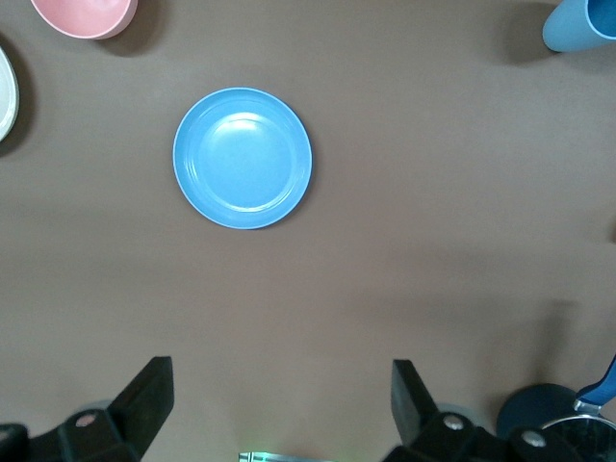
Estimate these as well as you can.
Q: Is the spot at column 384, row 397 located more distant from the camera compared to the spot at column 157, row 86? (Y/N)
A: Y.
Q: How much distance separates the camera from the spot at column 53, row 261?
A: Approx. 59.5cm.
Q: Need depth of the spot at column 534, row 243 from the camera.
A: Approx. 55.9cm.
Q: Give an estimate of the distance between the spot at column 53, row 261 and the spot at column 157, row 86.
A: Approx. 32.8cm.
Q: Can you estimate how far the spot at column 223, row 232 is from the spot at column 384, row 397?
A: Approx. 38.4cm.
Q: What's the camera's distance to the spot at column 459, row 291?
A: Approx. 58.0cm.
